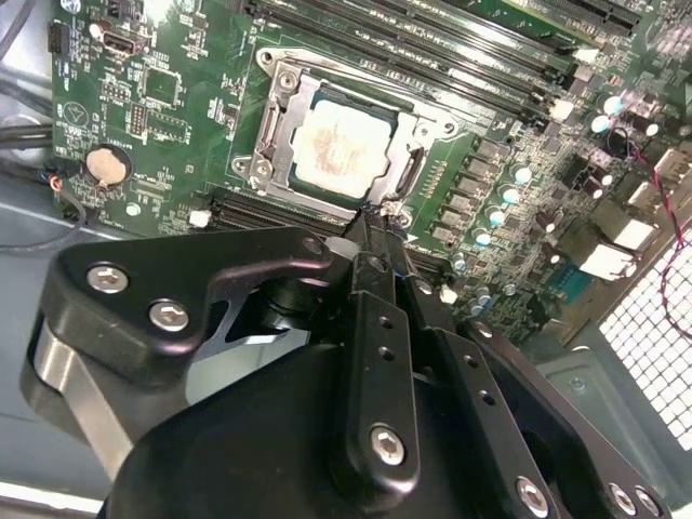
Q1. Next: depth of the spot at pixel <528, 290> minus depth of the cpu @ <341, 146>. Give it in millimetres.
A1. About 56 mm

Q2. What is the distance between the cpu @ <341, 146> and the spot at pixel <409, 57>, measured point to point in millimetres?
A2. About 51 mm

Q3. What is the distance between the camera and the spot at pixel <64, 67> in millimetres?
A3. About 202 mm

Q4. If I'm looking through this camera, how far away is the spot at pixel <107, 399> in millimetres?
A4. About 64 mm

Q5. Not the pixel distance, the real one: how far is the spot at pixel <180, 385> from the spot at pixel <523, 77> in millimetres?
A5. About 198 mm

